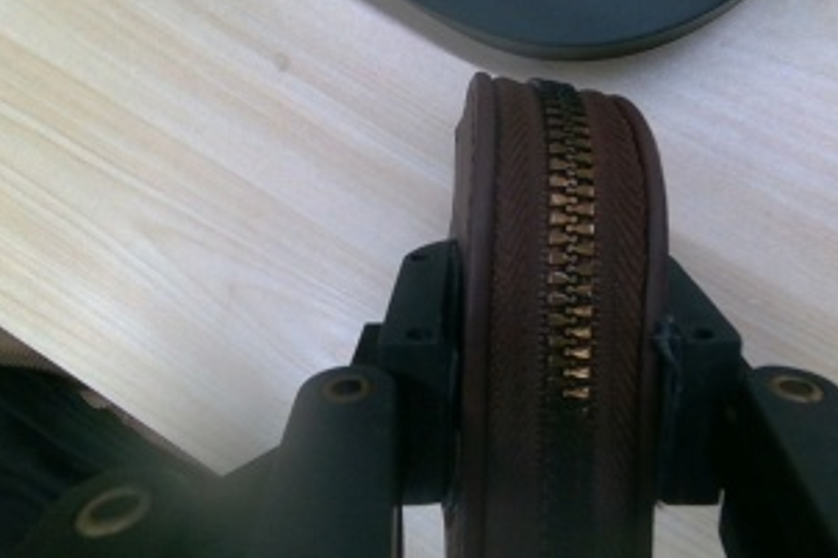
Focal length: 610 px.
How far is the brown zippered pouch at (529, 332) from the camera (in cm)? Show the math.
Actual size ≈ 2.5 cm
Edge pixels: (464, 331), (647, 336)
Size in pixels = √((647 - 464)² + (336 - 331)²) = 183 px
Depth = focal length · actual size / size in pixels = 610 · 2.5 / 183 = 8.3 cm
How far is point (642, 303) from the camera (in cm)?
8.4
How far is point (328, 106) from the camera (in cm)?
20.2
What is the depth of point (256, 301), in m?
0.218
